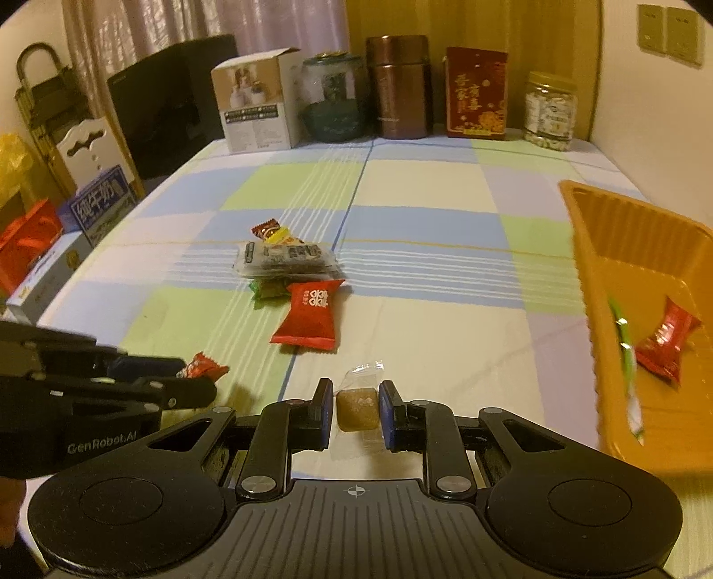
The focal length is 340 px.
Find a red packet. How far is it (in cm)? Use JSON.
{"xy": [308, 326], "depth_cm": 23.9}
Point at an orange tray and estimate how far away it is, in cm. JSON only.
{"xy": [637, 254], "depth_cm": 25.4}
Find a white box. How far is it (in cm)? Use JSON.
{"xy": [256, 87], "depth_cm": 47.0}
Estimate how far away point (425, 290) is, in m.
0.273
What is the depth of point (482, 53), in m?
0.397
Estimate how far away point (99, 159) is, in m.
1.027
